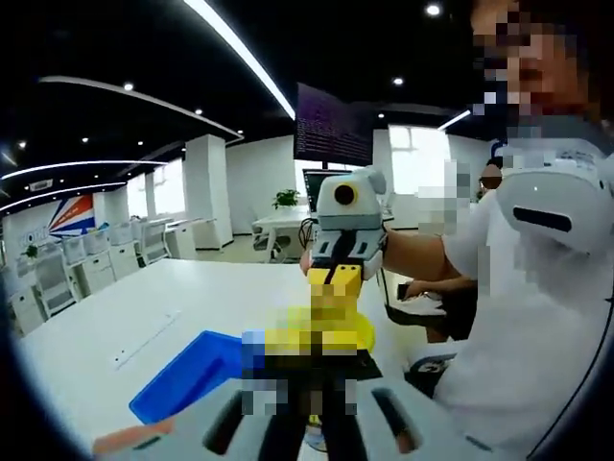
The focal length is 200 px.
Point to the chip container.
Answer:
(315, 437)

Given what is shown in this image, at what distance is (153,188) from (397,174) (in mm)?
6581

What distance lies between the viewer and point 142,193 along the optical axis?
436.7cm

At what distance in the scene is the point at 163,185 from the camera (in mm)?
4377

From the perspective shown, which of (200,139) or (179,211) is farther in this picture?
(179,211)

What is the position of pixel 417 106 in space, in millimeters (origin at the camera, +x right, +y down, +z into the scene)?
(2095, -2577, 3077)

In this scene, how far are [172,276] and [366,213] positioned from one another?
0.901 metres

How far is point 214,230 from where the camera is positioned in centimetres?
371.4

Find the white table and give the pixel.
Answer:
(115,317)

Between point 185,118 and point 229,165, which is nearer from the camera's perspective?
point 185,118

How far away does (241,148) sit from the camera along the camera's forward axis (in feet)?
15.176

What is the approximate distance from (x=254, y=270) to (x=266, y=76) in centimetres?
229.9

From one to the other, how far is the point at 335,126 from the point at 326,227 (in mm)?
825

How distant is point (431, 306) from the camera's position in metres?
0.718

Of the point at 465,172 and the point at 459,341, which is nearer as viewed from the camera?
the point at 459,341

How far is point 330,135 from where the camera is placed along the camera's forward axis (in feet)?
2.895

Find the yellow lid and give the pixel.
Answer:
(327, 333)

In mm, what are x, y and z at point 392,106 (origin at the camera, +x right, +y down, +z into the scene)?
(1586, -2567, 3243)

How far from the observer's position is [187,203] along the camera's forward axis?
3.761 m

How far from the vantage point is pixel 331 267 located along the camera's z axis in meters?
0.210
